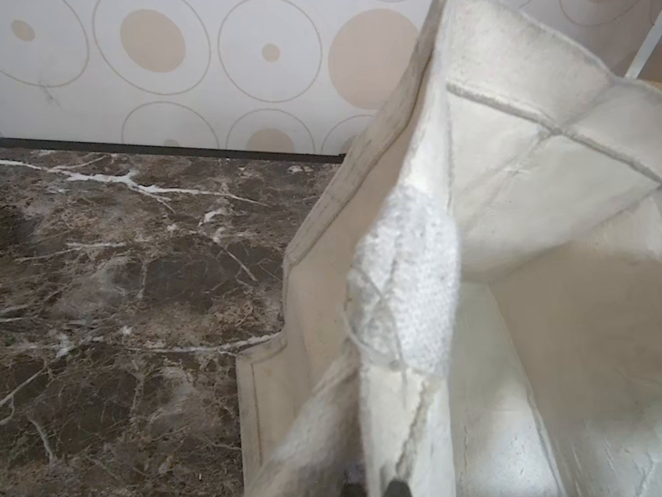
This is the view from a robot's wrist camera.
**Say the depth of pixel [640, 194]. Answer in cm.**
19.8 centimetres

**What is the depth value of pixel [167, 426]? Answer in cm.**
32.8 centimetres

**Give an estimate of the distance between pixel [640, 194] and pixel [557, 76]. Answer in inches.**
3.4 inches

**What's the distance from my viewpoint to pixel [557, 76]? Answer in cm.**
15.2 centimetres

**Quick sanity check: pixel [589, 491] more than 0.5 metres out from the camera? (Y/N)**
N

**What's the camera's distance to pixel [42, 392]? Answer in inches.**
13.2 inches

